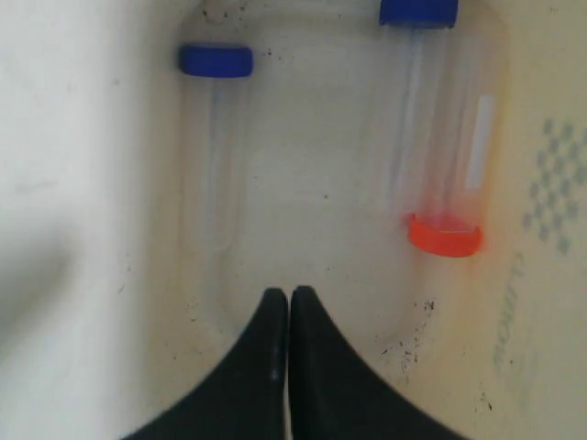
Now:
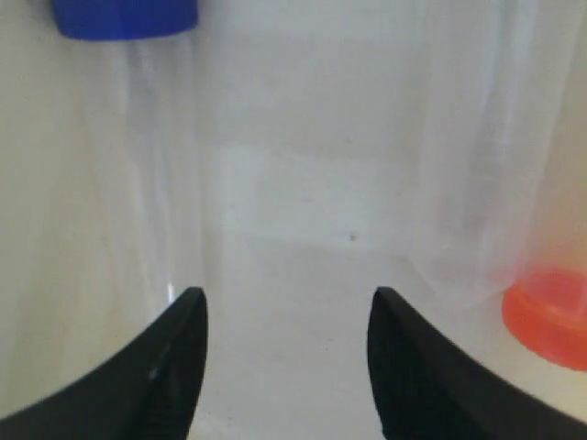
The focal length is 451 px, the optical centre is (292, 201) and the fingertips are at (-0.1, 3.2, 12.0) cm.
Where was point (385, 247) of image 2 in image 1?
[344, 200]
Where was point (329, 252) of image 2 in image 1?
[312, 206]
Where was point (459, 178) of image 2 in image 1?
[382, 153]
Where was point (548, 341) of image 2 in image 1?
[431, 242]
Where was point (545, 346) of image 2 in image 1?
[430, 246]
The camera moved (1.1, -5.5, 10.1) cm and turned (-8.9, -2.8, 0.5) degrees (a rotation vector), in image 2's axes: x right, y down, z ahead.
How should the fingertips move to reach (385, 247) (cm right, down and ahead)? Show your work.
Match in image 1: (344, 200)
Lens distortion: small
Without the rotation = (344, 200) rotated by (8.9, 2.8, -0.5) degrees = (367, 129)
Parallax in y = 129 - 247 = -118 px
Pixels from centre = 129 - 201 = -72 px
Depth = (focal length * move down - pixels from centre * move ahead) / parallax = (451 * (-5.5) - (-72) * 10.1) / (-118) = (-2480.5 - (-727.2)) / (-118) = -1753.3 / (-118) = 14.9 cm
Right of the camera = (x - centre x) * depth / focal length = (385 - 292) * 14.9 / 451 = 3.1 cm
Down from the camera = (y - centre y) * depth / focal length = (247 - 201) * 14.9 / 451 = 1.5 cm
Offset = (right, down, depth) - fingertips = (3.1, 1.5, 14.9) - (-0.1, 3.2, 12.0) = (3.2, -1.7, 2.9) cm
If I closed now, would that point be between the fingertips? no
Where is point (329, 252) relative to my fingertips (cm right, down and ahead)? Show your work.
Match in image 1: (312, 206)
Lens distortion: small
Without the rotation = (312, 206) rotated by (8.9, 2.8, -0.5) degrees = (334, 135)
Parallax in y = 135 - 252 = -117 px
Pixels from centre = 135 - 201 = -66 px
Depth = (focal length * move down - pixels from centre * move ahead) / parallax = (451 * (-5.5) - (-66) * 10.1) / (-117) = (-2480.5 - (-666.6)) / (-117) = -1813.9 / (-117) = 15.5 cm
Right of the camera = (x - centre x) * depth / focal length = (329 - 292) * 15.5 / 451 = 1.3 cm
Down from the camera = (y - centre y) * depth / focal length = (252 - 201) * 15.5 / 451 = 1.8 cm
Offset = (right, down, depth) - fingertips = (1.3, 1.8, 15.5) - (-0.1, 3.2, 12.0) = (1.4, -1.4, 3.5) cm
If I closed now, would that point be between the fingertips? no
